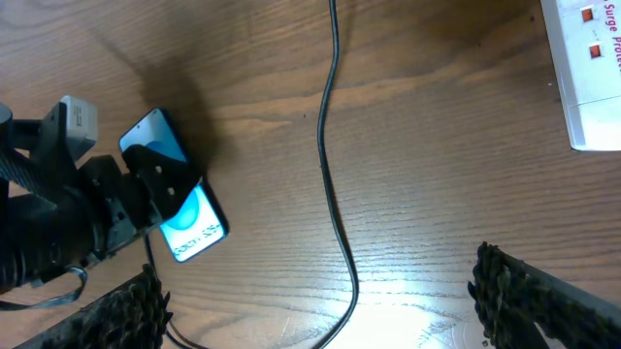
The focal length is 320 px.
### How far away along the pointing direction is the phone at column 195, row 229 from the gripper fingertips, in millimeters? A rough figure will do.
196mm.

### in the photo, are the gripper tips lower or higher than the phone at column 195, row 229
Lower.

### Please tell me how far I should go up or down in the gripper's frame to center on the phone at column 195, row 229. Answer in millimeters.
Down 115mm.

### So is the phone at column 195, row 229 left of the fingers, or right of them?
Left.

